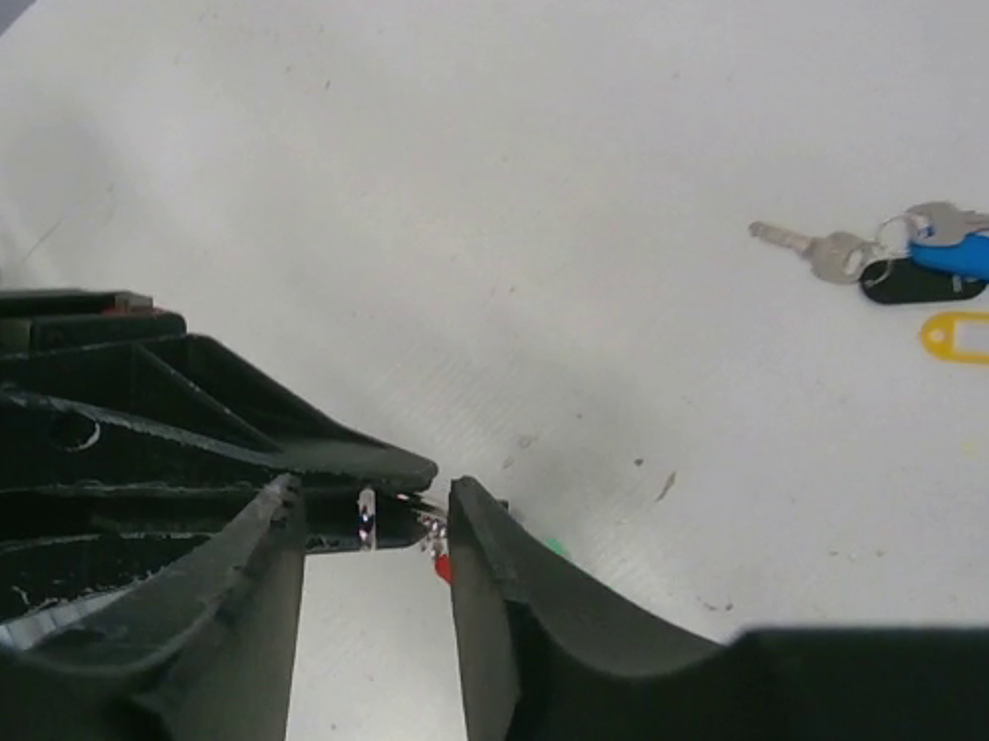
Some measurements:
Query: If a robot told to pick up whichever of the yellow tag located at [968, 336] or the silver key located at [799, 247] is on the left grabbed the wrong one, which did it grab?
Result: the yellow tag
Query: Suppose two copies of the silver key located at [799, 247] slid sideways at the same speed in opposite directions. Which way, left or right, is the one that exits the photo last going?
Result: left
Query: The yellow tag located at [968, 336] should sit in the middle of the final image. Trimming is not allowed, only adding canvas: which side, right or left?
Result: right
